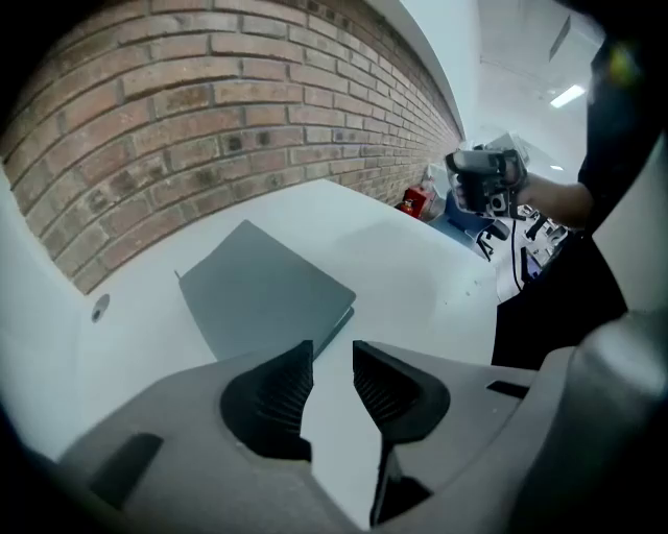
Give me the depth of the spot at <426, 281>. 240 mm.
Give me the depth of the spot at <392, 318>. 192 mm.
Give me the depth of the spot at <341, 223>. 334 mm.
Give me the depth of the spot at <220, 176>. 296 mm.
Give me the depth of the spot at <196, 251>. 239 mm.
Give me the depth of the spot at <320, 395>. 127 mm.
